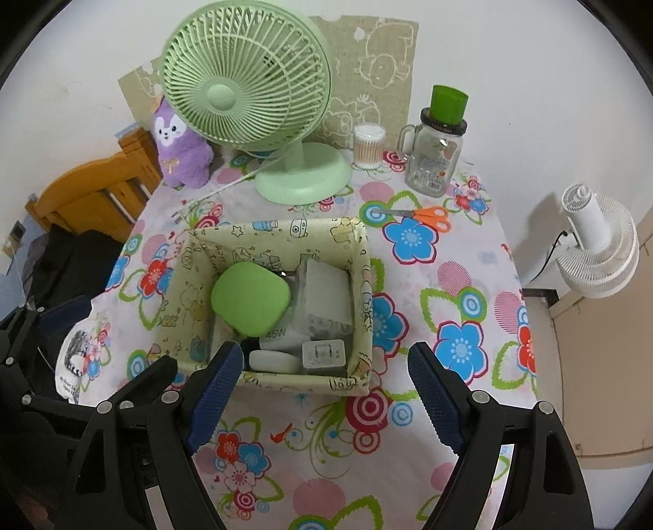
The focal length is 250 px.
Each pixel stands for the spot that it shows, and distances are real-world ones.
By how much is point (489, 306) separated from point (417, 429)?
190 mm

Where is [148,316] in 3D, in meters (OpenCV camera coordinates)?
(-0.274, 0.058, 0.318)

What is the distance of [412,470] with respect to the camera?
0.207 meters

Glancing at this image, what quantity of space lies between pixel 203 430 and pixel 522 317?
39.3cm

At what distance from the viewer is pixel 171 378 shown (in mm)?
116

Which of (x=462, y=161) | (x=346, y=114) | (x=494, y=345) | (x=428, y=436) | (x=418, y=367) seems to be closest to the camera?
(x=418, y=367)

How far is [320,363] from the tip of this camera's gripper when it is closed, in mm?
106

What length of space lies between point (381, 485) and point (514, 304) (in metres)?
0.300

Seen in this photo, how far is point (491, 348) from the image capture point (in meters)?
0.265

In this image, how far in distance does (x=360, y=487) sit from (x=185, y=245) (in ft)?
1.093

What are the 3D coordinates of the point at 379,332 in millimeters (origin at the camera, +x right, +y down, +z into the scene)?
(65, 64, 291)

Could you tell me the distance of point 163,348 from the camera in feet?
0.661

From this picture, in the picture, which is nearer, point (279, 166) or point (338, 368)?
point (338, 368)

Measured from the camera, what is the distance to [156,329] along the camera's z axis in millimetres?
203

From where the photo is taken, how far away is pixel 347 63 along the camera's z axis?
317 millimetres

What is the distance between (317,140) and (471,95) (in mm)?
339

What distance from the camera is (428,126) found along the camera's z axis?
0.962 feet

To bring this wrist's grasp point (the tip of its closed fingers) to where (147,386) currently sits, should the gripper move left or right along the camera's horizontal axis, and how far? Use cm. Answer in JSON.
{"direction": "left", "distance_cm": 9.1}

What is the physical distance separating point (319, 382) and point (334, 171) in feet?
1.162

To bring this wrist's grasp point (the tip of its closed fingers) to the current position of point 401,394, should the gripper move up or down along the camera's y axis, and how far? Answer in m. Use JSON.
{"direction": "down", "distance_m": 0.094}

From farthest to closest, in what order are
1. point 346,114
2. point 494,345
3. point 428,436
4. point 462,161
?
point 462,161 > point 346,114 > point 494,345 > point 428,436

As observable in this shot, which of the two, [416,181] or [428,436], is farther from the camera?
[416,181]

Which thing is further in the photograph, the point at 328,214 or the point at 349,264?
the point at 328,214

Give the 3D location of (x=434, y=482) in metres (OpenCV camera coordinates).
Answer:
(0.124, 0.231, 0.195)

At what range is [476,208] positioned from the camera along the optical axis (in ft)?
1.246

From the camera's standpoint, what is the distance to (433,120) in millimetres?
282

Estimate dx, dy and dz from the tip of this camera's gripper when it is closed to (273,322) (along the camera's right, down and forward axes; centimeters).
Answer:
(-5.3, 0.8, 12.1)
